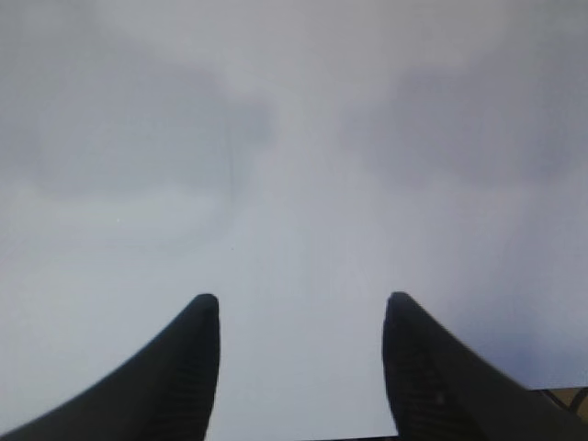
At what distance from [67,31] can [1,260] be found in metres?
0.12

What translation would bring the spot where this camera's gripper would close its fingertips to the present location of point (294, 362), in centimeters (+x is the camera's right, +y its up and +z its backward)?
(-0.2, -5.5, -13.0)

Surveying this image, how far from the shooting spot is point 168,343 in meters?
0.09

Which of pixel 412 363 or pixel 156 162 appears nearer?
pixel 412 363

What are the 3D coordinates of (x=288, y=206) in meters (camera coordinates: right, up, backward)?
(-0.003, 0.000, -0.241)

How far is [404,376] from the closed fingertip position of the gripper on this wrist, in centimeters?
3.0

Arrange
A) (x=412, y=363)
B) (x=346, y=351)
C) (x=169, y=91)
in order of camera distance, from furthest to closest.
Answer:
(x=346, y=351) > (x=169, y=91) > (x=412, y=363)

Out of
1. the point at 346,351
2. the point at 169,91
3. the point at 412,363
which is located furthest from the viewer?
the point at 346,351

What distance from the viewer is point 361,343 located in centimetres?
25.3

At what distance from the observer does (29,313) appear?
0.773 ft

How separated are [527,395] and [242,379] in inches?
7.82

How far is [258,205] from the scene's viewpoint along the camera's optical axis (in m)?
0.24

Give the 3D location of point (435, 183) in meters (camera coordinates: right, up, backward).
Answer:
(0.077, 0.012, -0.245)

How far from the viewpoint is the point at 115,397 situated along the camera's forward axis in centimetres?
7.3

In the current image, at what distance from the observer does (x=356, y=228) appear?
24.5 cm

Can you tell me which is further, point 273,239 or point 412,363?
point 273,239

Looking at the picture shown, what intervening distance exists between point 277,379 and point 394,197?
119 mm

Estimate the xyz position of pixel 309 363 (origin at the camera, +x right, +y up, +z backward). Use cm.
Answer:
(0.8, -8.8, -25.1)

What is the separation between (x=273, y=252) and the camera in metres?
0.24

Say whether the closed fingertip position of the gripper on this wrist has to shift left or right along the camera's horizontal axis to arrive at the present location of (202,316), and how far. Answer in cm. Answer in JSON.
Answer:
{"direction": "left", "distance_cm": 2.3}

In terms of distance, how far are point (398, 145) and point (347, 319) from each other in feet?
0.32

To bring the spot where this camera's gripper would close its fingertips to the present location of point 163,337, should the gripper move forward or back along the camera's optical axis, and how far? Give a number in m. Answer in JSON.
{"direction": "back", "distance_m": 0.027}

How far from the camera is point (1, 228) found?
0.746 feet

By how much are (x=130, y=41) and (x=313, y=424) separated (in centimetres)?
22.4

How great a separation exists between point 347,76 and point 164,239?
0.13 meters

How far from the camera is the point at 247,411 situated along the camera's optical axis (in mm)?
251
